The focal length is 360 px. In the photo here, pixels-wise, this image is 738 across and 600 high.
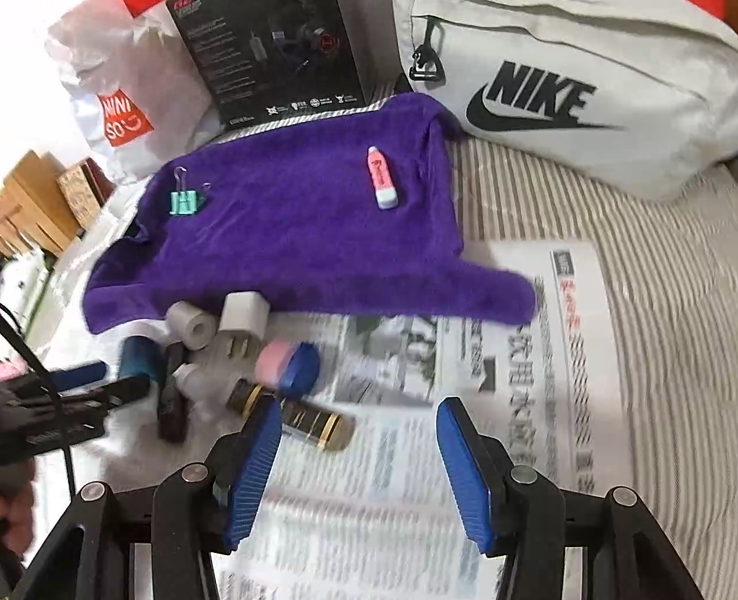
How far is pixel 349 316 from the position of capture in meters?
0.24

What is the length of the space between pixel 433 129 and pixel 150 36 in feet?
1.30

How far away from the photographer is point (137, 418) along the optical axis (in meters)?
0.23

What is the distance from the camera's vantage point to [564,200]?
0.26 meters

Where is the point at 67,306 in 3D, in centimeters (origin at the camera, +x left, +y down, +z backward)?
(38.5, 0.4, -33.9)

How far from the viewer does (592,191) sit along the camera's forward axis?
264 mm

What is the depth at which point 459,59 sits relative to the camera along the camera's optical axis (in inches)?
10.19

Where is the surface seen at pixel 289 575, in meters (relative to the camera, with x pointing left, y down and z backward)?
(0.043, 0.150, -0.150)

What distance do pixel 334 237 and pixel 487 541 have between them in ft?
0.81

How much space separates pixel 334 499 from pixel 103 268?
1.020ft

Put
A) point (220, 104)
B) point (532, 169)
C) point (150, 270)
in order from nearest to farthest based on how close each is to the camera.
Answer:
point (532, 169), point (150, 270), point (220, 104)

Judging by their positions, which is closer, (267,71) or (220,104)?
(267,71)

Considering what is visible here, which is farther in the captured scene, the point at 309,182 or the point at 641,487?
the point at 309,182

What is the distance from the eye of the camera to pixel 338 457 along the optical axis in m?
0.19

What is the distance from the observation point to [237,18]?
0.31 meters

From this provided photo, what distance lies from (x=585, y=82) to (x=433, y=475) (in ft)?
0.97

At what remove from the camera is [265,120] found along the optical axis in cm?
44.3

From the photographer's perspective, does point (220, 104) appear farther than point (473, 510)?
Yes

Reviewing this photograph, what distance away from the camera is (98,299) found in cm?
27.1

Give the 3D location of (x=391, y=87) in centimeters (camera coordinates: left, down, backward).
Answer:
(-3.2, -29.7, -43.7)

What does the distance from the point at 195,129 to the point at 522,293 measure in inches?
18.74

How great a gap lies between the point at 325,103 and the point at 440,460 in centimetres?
42.5

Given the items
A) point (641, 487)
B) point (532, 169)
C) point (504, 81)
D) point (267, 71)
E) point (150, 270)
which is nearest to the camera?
point (641, 487)
